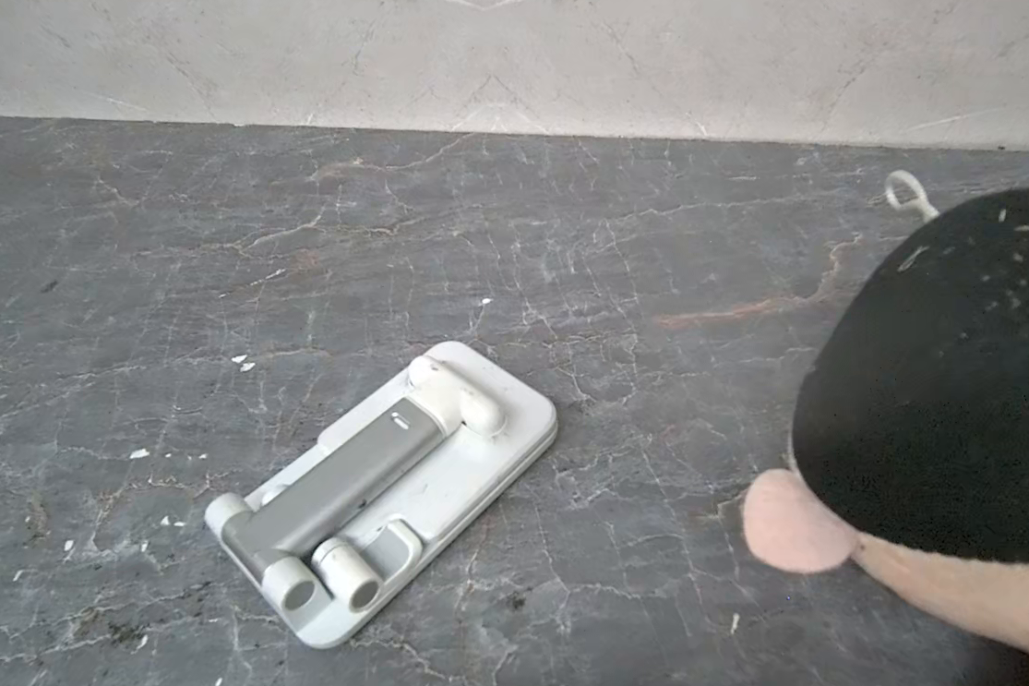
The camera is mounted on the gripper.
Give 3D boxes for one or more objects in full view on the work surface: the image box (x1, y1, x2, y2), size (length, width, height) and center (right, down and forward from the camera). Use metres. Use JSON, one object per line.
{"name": "white foldable phone stand", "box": [205, 342, 557, 648], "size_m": [0.106, 0.058, 0.026], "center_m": [-0.038, 0.045, 0.212]}

